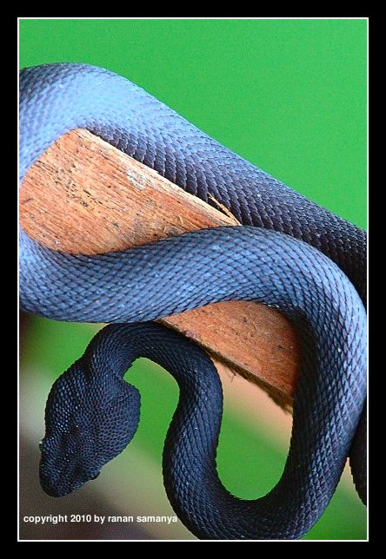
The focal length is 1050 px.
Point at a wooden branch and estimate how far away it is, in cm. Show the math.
Position in the image: (145, 213)
Endpoints: (46, 154), (294, 375)
Span in pixels = √((294 − 46)² + (375 − 154)²) = 332 px
Real span ≈ 10.5 cm
Depth = focal length × real span / span in pixels = 1050 × 10.5 / 332 = 33.2 cm
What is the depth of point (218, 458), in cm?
36.8
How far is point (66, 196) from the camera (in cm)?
32.8
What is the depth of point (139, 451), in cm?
36.4
